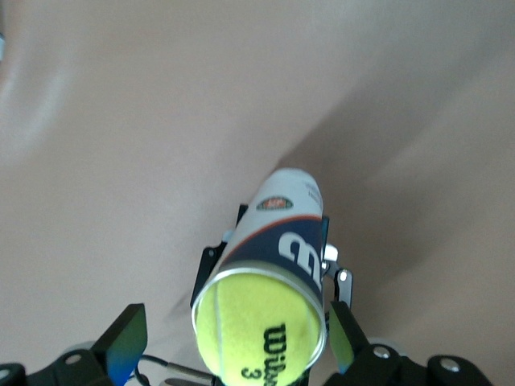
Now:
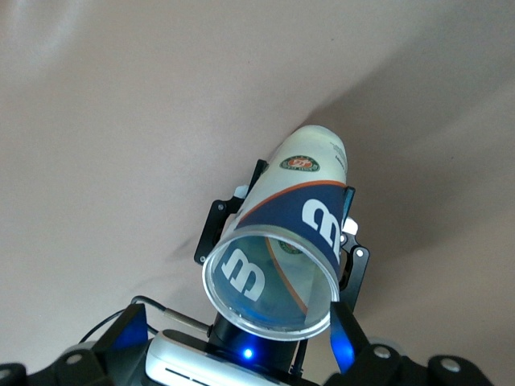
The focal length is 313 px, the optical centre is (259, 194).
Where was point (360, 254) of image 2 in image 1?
[344, 278]
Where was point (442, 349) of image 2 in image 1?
hidden
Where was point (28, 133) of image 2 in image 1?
[15, 212]
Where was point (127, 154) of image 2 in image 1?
[113, 218]
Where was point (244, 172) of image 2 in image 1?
[227, 218]
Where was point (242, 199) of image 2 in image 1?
[226, 243]
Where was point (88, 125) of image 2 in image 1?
[73, 196]
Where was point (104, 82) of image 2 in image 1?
[85, 154]
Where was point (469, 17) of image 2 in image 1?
[399, 55]
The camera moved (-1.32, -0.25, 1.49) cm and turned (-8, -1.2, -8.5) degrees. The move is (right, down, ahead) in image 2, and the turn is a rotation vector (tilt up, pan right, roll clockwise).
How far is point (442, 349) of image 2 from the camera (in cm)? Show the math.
In image 1: hidden, so can't triangulate
Estimated depth ≈ 42.3 cm
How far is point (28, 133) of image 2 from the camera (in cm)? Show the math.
In image 1: (15, 212)
Lens distortion: small
Corrected for the turn = (15, 212) rotated by (8, 1.2, 8.5) degrees = (26, 133)
Disparity in x = 26 − 28 = -2 px, too small to triangulate
Estimated depth ≈ 41.8 cm
